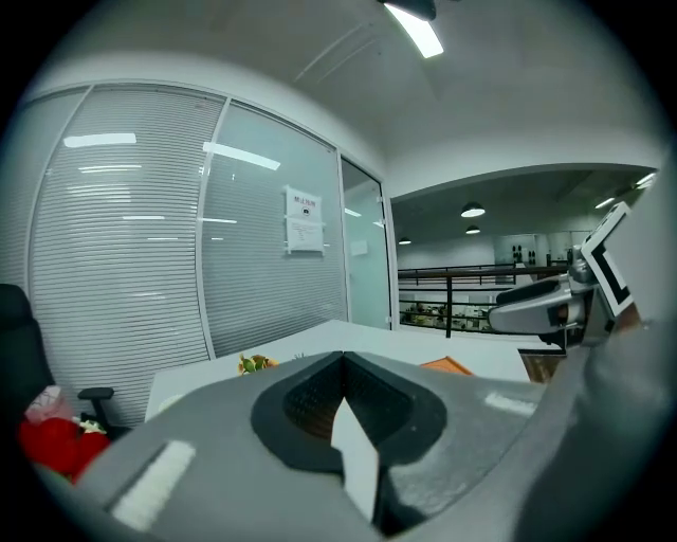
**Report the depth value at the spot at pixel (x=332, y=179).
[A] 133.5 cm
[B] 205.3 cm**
[A] 133.5 cm

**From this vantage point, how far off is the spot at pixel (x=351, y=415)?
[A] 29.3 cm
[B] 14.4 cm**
[A] 29.3 cm

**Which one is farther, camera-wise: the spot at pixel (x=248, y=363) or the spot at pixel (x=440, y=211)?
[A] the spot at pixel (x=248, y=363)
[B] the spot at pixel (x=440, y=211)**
[B] the spot at pixel (x=440, y=211)

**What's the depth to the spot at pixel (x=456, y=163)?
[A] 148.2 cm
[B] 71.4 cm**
[A] 148.2 cm

